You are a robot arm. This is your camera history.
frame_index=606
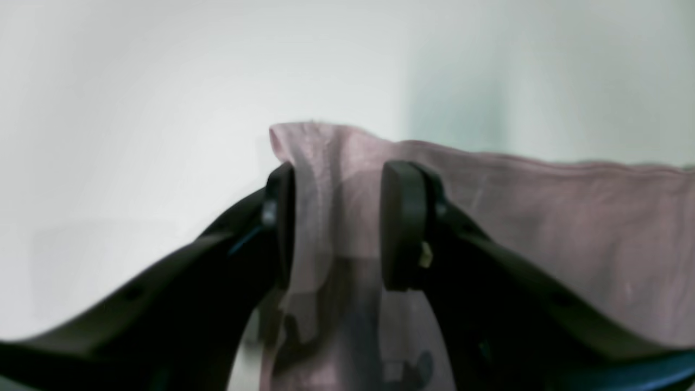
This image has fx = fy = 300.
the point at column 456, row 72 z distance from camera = 0.134 m
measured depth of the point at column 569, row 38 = 0.142 m
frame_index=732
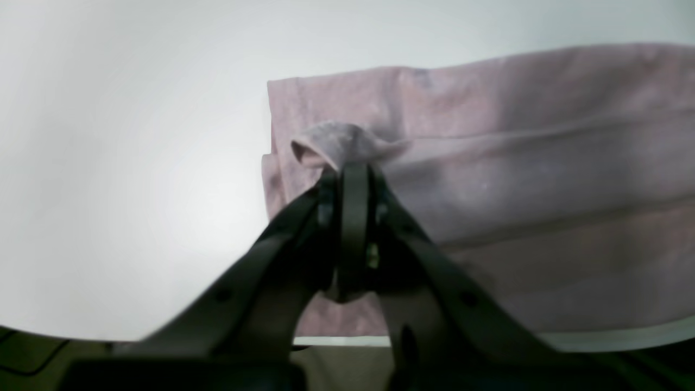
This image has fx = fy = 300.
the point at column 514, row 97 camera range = 0.159 m
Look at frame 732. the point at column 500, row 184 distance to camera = 0.158 m
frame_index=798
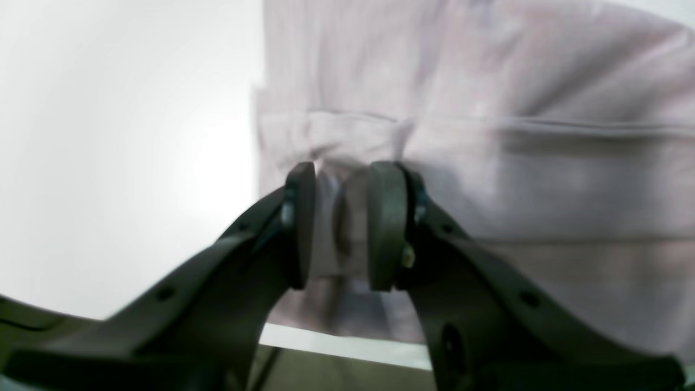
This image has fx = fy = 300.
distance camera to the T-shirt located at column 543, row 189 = 0.133 m
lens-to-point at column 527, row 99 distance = 0.128 m
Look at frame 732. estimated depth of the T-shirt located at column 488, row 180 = 0.159 m
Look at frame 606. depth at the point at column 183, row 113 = 0.116 m
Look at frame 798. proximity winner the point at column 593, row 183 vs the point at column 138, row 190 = The point at column 593, row 183
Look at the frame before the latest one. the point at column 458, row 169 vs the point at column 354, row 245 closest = The point at column 354, row 245
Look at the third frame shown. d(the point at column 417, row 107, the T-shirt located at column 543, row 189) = 0.068 m
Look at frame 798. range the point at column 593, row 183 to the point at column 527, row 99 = 0.048 m
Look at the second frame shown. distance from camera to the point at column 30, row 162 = 0.182 m
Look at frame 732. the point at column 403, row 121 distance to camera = 0.163 m
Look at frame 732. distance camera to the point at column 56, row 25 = 0.176 m
